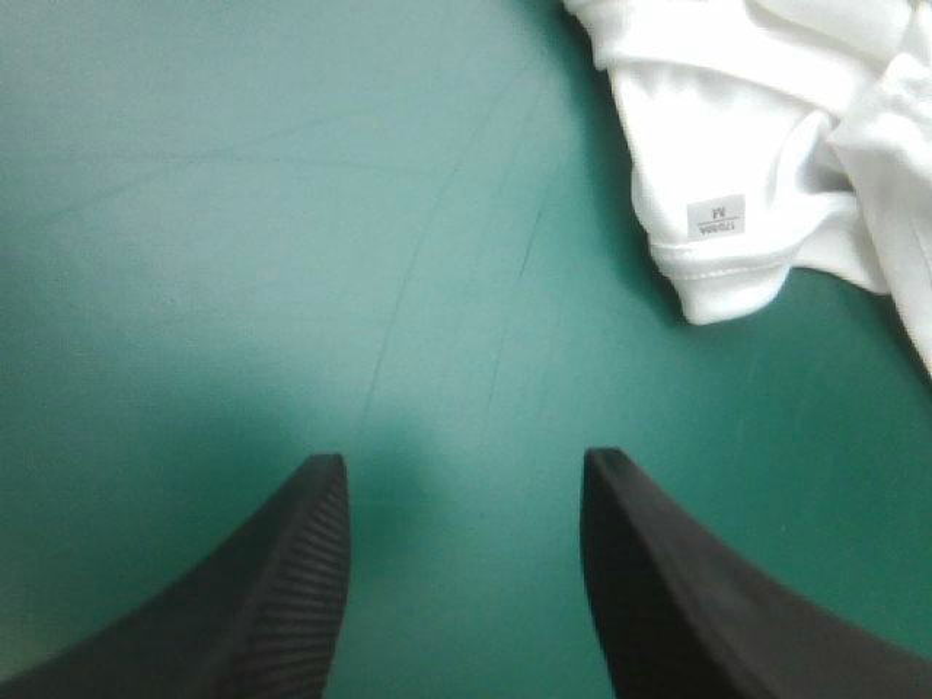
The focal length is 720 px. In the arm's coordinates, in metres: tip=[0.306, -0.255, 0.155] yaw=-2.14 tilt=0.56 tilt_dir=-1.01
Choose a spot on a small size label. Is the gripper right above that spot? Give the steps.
Small size label: pixel (714, 224)
Where the gripper would land: (387, 467)
Error right in the picture: about 0.099 m
Error up in the picture: about 0.069 m
Picture right, in the arm's axes = (cos(yaw), sin(yaw)) = (cos(-2.14), sin(-2.14)) = (-0.539, -0.842)
Picture up, in the arm's axes = (-sin(yaw), cos(yaw)) = (0.842, -0.539)
Move = error right * picture right + error up * picture up = 0.099 * (-0.539, -0.842) + 0.069 * (0.842, -0.539) = (0.005, -0.121) m
Target = tip + move = (0.306, -0.255) + (0.005, -0.121) = (0.311, -0.376) m
Distance to move = sqrt(0.005^2 + (-0.121)^2) = 0.121 m
Lined up (within 0.02 m)? 0.121 >= 0.02, so no
